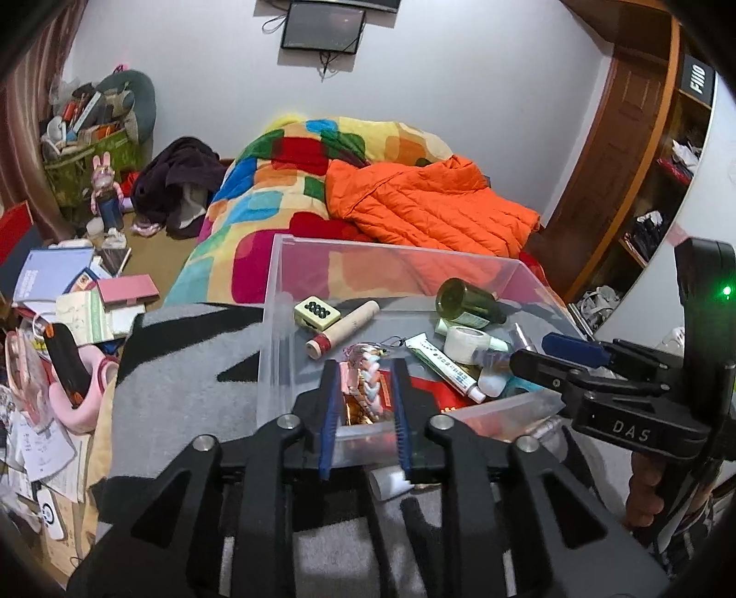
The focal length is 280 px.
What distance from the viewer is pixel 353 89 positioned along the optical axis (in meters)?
1.27

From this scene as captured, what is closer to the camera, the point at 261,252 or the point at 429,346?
the point at 429,346

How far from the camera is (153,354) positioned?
182mm

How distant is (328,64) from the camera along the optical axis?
1131mm

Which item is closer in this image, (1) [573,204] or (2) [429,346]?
(2) [429,346]

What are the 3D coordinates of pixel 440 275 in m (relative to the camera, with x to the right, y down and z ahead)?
(0.070, -0.021, 0.269)

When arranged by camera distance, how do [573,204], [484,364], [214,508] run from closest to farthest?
[214,508]
[484,364]
[573,204]

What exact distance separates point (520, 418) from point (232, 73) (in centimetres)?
177.4

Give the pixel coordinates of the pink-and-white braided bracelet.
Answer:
(365, 384)

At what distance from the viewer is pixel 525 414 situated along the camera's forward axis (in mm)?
153

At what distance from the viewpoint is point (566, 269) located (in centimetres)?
187.5

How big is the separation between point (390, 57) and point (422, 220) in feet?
4.34

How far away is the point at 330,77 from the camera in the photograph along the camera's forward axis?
3.921ft

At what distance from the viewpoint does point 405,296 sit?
0.28 metres

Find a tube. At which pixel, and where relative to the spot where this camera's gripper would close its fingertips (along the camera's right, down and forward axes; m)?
(441,363), offset (0.060, 0.020, 0.093)

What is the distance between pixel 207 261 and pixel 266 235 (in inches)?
4.26

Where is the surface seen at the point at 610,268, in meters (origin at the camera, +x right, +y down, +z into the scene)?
(1.387, -0.163, 1.173)

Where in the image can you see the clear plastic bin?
[276,322]

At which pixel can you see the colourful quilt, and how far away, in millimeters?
(276, 193), 585 millimeters

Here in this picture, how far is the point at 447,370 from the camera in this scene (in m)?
0.22

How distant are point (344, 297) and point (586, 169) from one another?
2.41m
